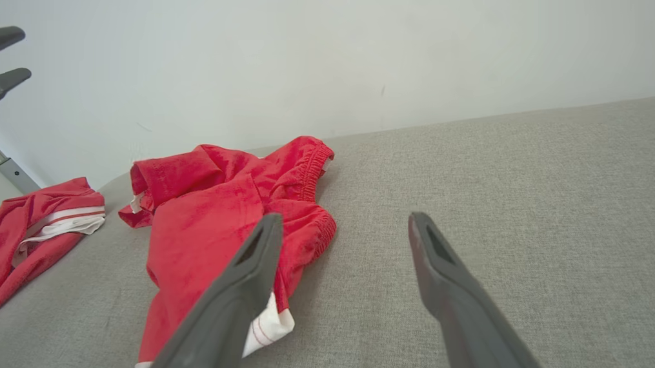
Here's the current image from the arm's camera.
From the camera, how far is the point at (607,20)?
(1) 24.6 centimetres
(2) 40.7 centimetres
2
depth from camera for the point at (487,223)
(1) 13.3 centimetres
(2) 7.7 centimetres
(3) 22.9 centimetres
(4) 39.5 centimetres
3
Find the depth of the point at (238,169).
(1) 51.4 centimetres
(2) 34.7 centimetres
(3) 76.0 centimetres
2
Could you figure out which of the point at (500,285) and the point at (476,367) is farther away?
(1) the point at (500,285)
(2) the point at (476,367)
1
